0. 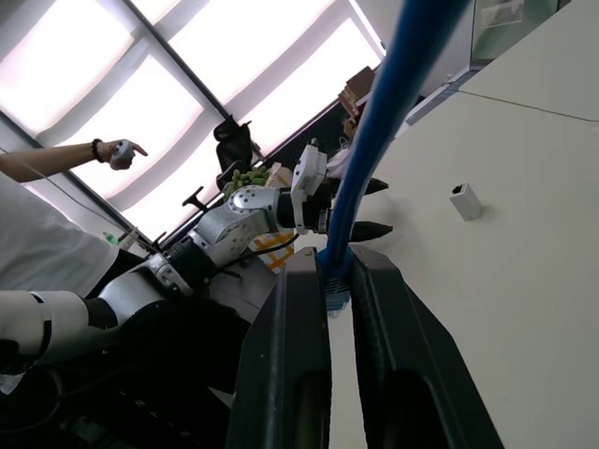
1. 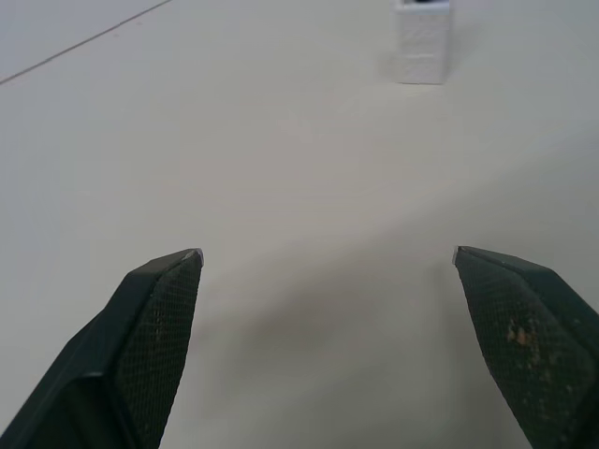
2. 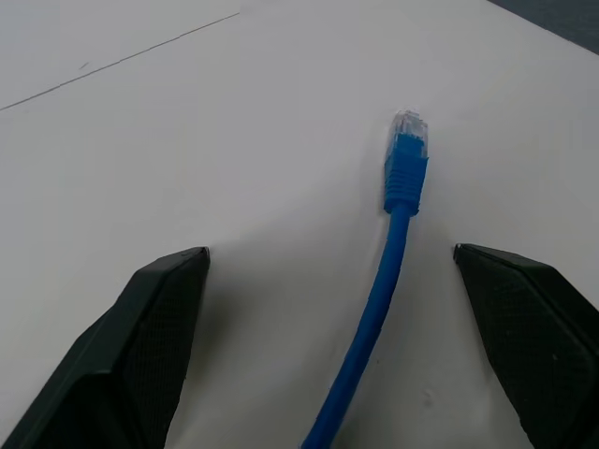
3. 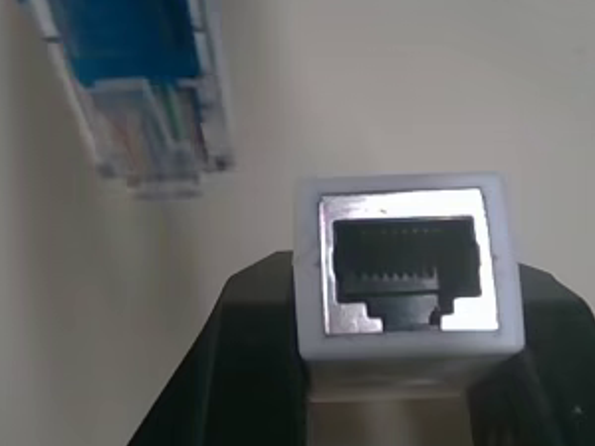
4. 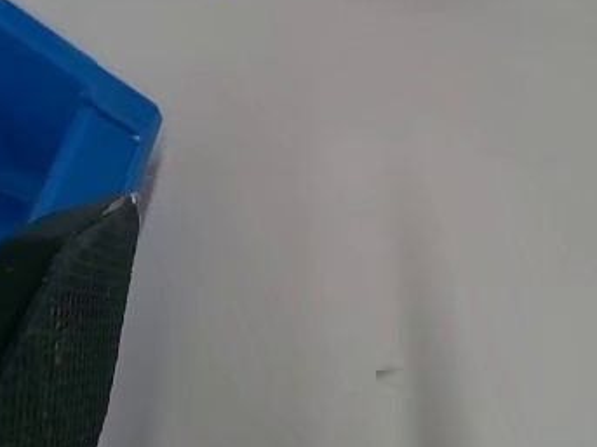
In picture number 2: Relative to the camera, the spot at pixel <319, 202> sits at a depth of 4 inches.
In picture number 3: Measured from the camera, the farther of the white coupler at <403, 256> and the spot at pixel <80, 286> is the spot at pixel <80, 286>.
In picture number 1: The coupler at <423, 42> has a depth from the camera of 6 inches.
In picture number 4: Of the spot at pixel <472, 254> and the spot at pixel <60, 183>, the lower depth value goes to the spot at pixel <60, 183>.
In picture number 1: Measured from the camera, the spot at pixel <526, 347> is 3 inches away.
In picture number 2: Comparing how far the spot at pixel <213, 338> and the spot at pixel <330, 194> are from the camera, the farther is the spot at pixel <330, 194>.
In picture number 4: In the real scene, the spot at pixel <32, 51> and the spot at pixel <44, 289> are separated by 6 inches, point to point.
